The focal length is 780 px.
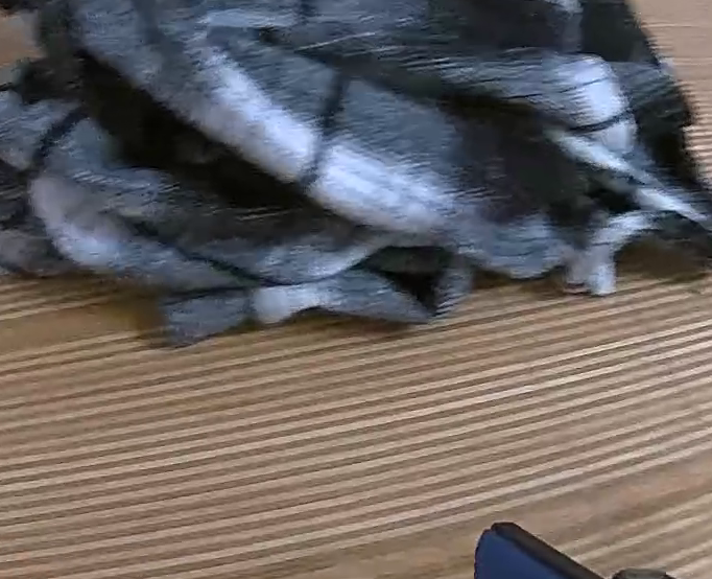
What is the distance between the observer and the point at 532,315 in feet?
1.06

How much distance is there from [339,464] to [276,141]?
4.46 inches

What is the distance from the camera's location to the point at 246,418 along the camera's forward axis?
0.925ft

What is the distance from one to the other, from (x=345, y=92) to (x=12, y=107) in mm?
129

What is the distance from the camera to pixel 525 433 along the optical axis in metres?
0.28

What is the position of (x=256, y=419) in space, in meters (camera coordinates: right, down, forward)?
(-0.036, 0.047, 0.282)

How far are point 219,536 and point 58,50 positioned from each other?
0.18 m

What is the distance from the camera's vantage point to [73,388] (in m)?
0.29

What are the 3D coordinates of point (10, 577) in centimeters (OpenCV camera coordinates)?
(-11.4, 9.6, 23.2)

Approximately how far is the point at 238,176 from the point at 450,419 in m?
0.12

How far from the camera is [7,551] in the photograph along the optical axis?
23.8 centimetres

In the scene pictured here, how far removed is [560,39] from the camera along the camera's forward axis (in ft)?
1.05

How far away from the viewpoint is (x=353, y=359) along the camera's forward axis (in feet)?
0.99

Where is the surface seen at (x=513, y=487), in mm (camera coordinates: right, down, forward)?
(57, 68, 268)

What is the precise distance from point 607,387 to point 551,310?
0.04 metres

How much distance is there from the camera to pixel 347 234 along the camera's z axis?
11.53 inches

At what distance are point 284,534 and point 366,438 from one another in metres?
0.05

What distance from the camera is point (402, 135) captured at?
286mm
